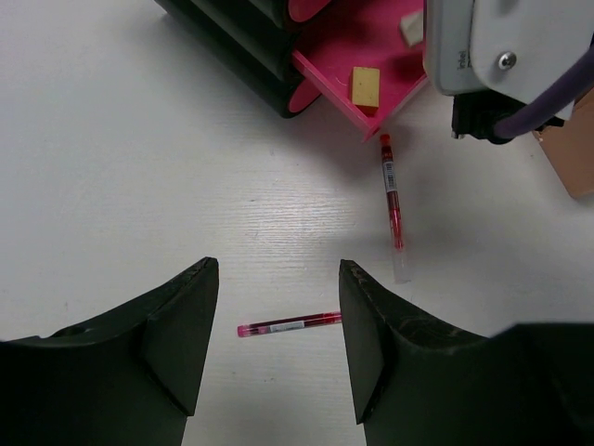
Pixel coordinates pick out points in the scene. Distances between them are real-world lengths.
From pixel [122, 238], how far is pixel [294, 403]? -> 8.6in
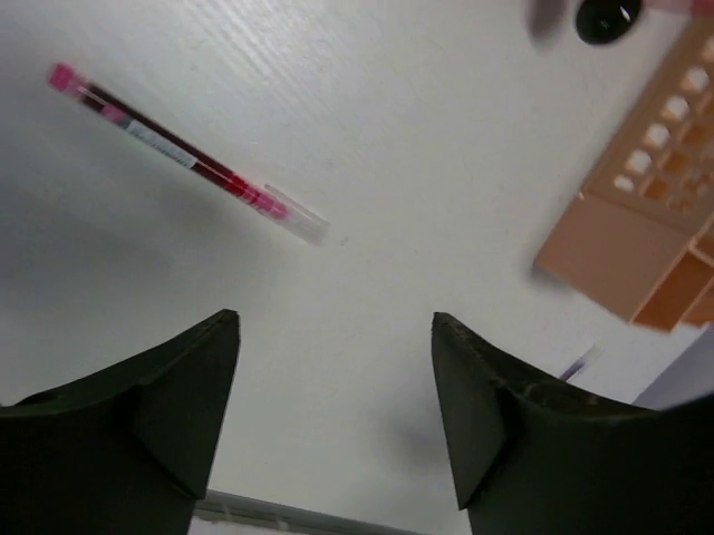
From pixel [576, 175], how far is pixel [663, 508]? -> 13.4in
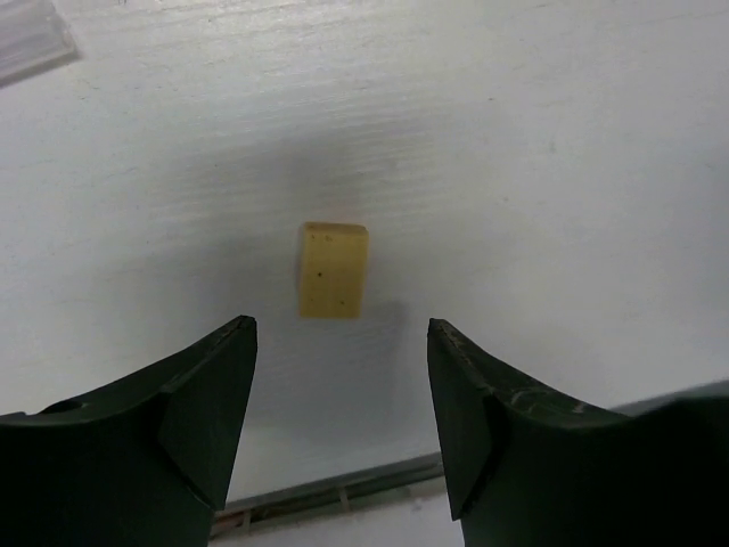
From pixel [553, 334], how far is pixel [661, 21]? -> 4.8in
